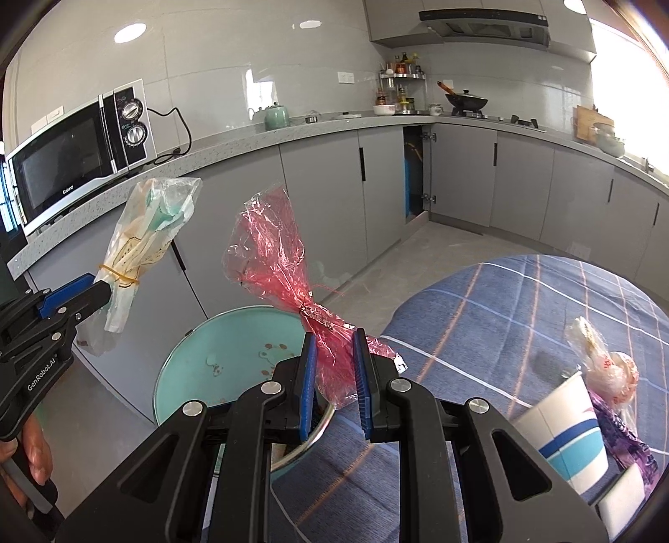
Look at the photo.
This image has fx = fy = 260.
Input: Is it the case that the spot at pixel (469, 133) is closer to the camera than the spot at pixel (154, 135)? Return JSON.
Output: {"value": false}
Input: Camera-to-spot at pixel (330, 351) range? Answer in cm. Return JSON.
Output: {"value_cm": 12.5}
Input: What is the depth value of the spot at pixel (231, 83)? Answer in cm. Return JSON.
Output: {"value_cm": 97.4}
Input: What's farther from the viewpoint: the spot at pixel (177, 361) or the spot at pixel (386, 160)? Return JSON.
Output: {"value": "spot at pixel (386, 160)"}
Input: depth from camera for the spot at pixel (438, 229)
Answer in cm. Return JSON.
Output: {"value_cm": 170.7}
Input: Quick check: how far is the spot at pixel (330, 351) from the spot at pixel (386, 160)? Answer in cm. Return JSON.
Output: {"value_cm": 120.9}
